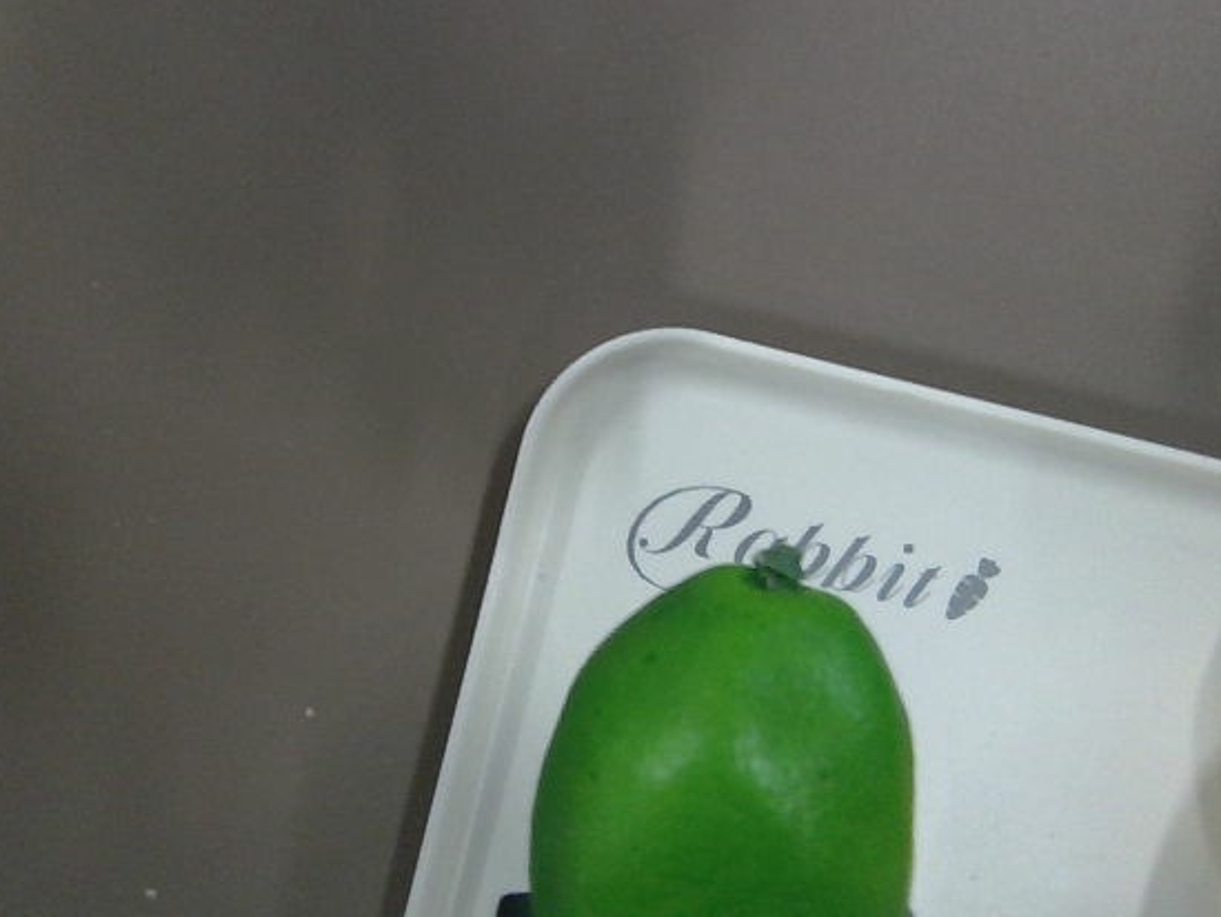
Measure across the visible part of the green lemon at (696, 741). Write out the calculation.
True size ≈ 5.1 cm
Endpoints: (551, 741), (911, 741)
Apparent size = 911 − 551 = 360 px
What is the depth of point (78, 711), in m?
0.256
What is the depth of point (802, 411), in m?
0.245
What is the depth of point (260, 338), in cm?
24.5
